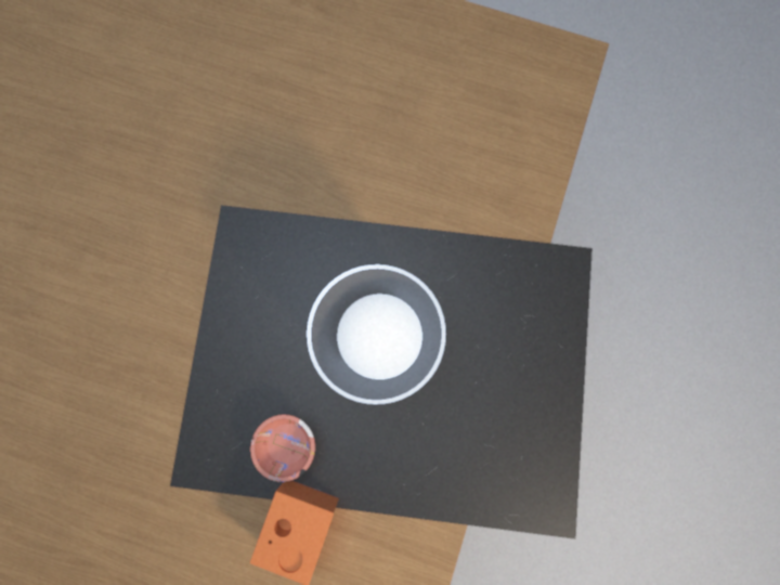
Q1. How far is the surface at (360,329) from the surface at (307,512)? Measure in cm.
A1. 24.4

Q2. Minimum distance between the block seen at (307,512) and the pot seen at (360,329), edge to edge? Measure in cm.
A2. 15.4

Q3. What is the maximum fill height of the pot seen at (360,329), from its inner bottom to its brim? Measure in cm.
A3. 13.2

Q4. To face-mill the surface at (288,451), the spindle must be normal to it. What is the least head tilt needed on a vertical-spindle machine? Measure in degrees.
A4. 0

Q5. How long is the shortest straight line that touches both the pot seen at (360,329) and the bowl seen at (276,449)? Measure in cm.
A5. 8.2

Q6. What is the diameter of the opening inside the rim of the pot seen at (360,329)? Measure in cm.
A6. 14.8

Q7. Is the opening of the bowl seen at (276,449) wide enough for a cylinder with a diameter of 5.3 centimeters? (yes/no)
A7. Yes

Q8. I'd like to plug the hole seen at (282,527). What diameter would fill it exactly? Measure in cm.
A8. 2.2

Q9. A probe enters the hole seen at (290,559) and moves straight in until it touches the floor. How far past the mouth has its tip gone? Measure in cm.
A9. 0.4

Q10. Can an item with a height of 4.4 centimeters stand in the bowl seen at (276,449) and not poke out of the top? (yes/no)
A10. No

